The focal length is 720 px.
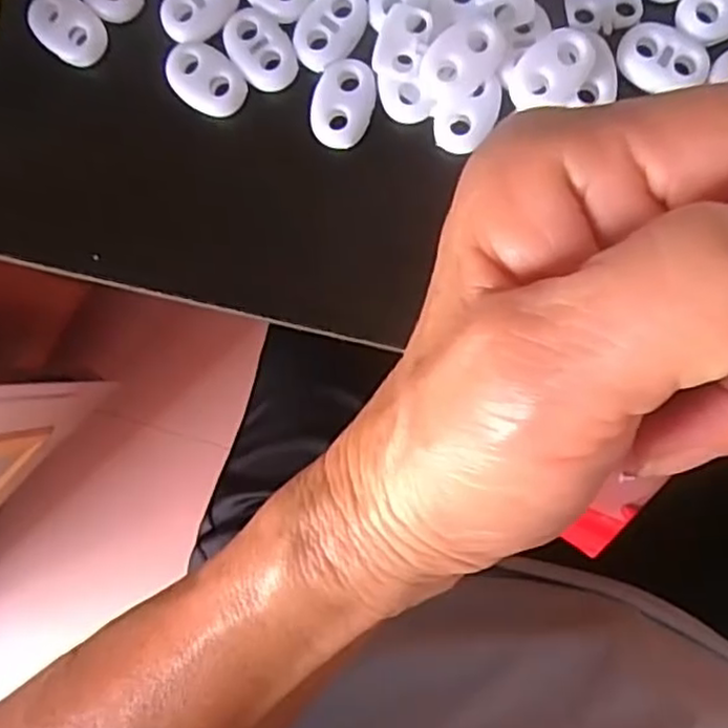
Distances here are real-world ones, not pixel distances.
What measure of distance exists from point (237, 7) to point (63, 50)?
48 millimetres

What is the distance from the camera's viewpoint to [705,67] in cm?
17.8

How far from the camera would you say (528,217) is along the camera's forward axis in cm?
11.5

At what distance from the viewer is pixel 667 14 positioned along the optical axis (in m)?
0.181

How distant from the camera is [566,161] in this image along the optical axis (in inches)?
4.43

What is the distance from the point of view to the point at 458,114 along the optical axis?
0.595ft

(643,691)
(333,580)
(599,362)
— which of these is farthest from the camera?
(643,691)

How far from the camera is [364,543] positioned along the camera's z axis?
145 millimetres

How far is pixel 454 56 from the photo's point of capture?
0.175 meters

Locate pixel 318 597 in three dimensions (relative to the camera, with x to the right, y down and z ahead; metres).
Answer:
(-0.010, 0.049, 0.152)

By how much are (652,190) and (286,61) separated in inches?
4.42

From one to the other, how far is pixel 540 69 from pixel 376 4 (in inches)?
1.83

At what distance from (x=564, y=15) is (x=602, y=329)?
0.123 m

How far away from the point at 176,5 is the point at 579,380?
15.5cm

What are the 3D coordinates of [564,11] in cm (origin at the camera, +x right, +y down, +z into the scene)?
(5.1, -9.0, 18.3)

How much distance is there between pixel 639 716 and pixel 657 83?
18.8cm

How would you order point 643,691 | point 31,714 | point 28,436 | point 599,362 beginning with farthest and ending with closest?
1. point 28,436
2. point 643,691
3. point 31,714
4. point 599,362

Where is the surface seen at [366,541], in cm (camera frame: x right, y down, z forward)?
(0.1, 3.6, 14.4)

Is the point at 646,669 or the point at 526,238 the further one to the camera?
the point at 646,669

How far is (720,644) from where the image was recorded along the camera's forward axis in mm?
291

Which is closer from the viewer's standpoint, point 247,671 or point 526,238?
point 526,238

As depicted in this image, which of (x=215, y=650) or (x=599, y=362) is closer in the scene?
(x=599, y=362)

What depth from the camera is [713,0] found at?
0.579 feet
